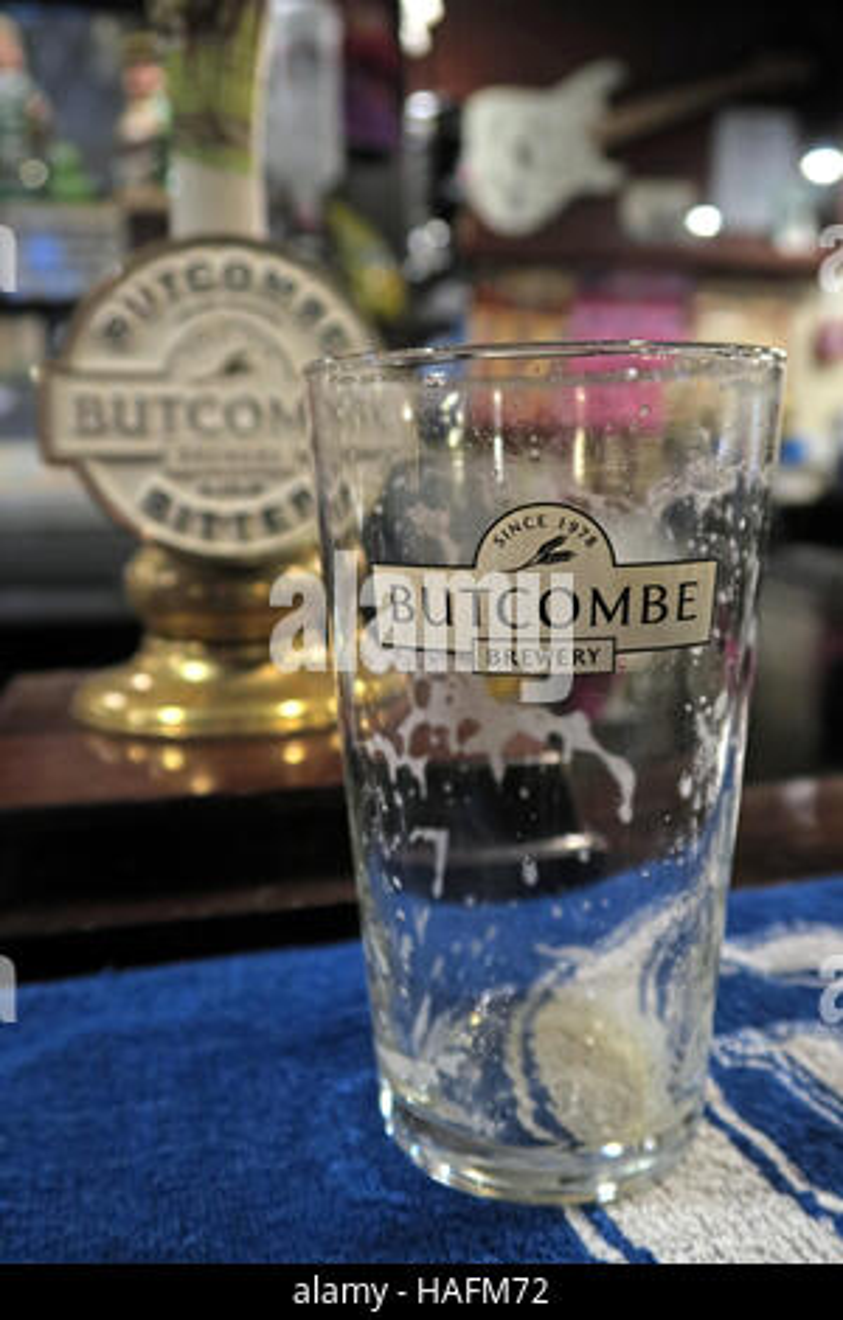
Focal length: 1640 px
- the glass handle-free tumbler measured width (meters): 0.075
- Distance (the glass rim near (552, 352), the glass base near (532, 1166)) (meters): 0.149
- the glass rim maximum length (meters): 0.084
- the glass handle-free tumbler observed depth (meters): 0.315
